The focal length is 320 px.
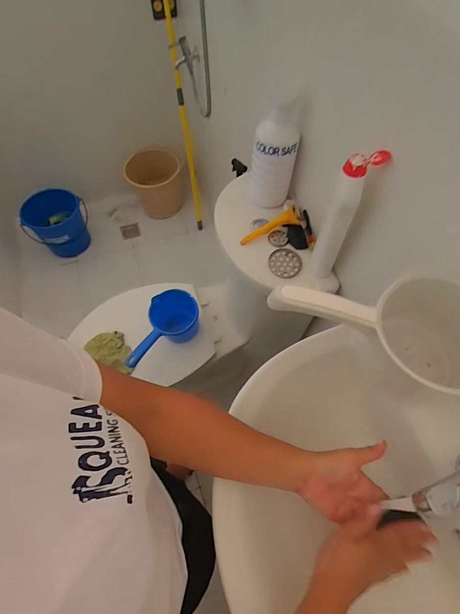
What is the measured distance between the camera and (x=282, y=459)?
0.378 m

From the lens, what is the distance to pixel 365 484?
1.312 ft

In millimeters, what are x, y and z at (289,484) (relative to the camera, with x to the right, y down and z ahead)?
(72, 213, 381)

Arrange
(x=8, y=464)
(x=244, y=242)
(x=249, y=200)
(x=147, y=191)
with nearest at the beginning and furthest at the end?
(x=8, y=464) → (x=244, y=242) → (x=249, y=200) → (x=147, y=191)

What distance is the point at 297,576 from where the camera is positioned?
33.7 cm

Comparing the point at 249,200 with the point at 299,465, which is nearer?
the point at 299,465

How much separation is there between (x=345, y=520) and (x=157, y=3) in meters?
1.703

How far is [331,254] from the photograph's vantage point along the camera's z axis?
24.39 inches

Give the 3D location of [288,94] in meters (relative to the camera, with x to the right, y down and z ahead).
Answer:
(0.111, -0.400, 0.595)

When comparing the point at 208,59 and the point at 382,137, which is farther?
the point at 208,59

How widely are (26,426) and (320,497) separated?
352 mm

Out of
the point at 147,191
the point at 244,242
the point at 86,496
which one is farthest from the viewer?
the point at 147,191

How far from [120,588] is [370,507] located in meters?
0.299

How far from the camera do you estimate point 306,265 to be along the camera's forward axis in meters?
0.665

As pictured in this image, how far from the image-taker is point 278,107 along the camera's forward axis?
0.618 m

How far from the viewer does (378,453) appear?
397 millimetres

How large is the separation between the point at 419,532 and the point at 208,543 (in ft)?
0.850

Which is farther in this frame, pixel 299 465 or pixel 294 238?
pixel 294 238

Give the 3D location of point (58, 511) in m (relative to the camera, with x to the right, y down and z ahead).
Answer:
(-0.098, 0.118, 0.182)

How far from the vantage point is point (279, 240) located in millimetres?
698

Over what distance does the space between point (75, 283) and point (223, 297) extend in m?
0.980

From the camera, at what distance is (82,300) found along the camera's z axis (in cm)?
168.6

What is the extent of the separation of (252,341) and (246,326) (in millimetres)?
51
